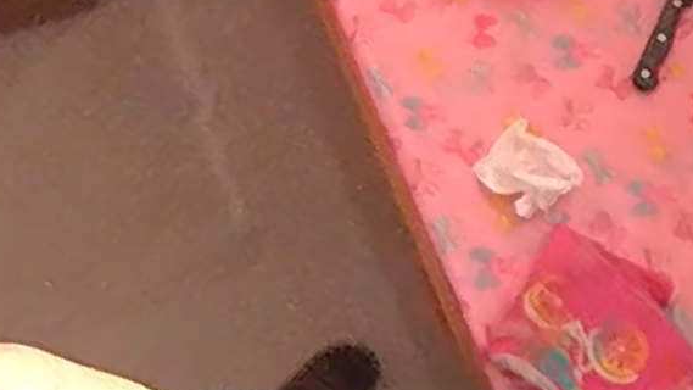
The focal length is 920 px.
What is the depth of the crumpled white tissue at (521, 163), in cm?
82.3
